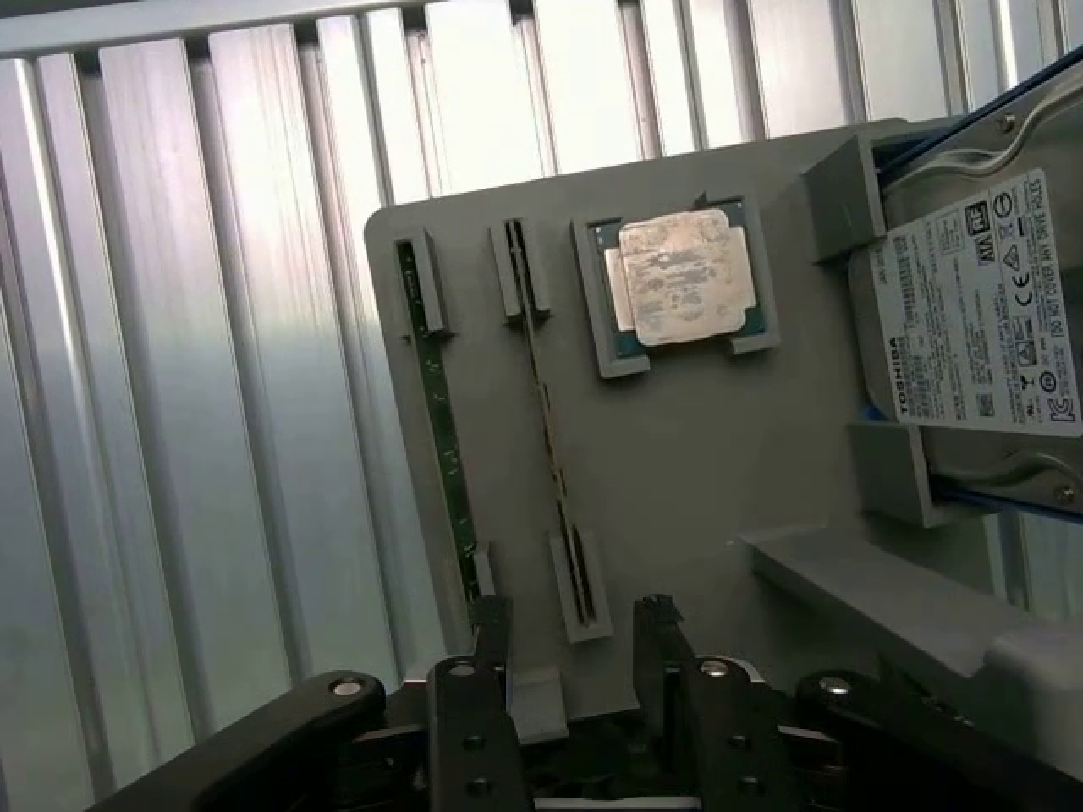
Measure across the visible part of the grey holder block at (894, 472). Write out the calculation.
True span ~ 4.6 cm
Endpoints: (851, 425), (942, 525)
Span in pixels = sqrt((942 - 851)**2 + (525 - 425)**2) = 135 px
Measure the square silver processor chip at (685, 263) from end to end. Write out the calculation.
True span ~ 4.3 cm
Endpoints: (678, 213), (697, 338)
Span in pixels = sqrt((697 - 678)**2 + (338 - 213)**2) = 126 px
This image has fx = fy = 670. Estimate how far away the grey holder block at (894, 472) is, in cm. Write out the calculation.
Depth = focal length * true span / span in pixels = 670 * 4.6 / 135 = 22.8 cm
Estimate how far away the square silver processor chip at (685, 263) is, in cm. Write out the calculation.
Depth = focal length * true span / span in pixels = 670 * 4.3 / 126 = 22.9 cm
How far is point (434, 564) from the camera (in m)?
0.24
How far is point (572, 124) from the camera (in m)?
0.25
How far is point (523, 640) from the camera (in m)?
0.24
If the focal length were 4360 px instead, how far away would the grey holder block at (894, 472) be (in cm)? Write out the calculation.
Depth = focal length * true span / span in pixels = 4360 * 4.6 / 135 = 148.6 cm
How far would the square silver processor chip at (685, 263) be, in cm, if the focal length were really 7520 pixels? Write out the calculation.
Depth = focal length * true span / span in pixels = 7520 * 4.3 / 126 = 256.6 cm
